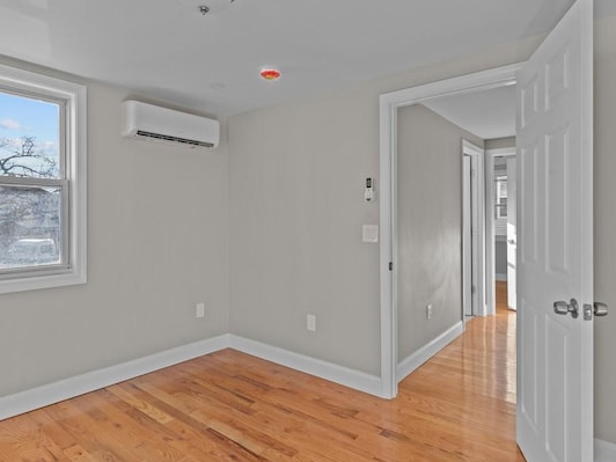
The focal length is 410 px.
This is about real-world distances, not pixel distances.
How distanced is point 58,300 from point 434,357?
3.21 meters

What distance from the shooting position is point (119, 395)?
2.92 metres

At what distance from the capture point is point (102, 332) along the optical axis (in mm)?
3085

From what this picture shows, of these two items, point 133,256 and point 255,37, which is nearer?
point 255,37

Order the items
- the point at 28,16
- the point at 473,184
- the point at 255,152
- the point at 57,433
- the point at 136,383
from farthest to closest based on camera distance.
1. the point at 473,184
2. the point at 255,152
3. the point at 136,383
4. the point at 57,433
5. the point at 28,16

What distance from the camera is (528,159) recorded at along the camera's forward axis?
2135 millimetres

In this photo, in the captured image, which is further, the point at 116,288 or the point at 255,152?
the point at 255,152

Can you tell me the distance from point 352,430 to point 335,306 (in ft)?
3.36

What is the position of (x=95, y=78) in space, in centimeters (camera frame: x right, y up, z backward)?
(-155, 112, -291)

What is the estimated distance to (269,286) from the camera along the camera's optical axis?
3.76 meters

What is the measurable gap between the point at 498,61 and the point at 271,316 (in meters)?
2.65

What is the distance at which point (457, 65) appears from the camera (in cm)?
265

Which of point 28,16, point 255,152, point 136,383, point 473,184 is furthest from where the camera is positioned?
point 473,184

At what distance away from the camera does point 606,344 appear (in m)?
2.16

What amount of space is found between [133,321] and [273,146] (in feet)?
6.34

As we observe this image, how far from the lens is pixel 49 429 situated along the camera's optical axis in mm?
2434

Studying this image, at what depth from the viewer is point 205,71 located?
2800 mm

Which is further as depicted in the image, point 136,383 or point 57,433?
point 136,383

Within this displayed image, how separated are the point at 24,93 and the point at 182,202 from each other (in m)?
1.41

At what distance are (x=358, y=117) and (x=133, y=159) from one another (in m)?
1.84

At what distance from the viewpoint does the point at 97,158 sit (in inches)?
120

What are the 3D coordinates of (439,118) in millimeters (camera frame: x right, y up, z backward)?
(1322, 1134, -4144)

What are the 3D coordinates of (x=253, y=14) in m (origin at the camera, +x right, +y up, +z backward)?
(-0.28, 1.09, -2.03)
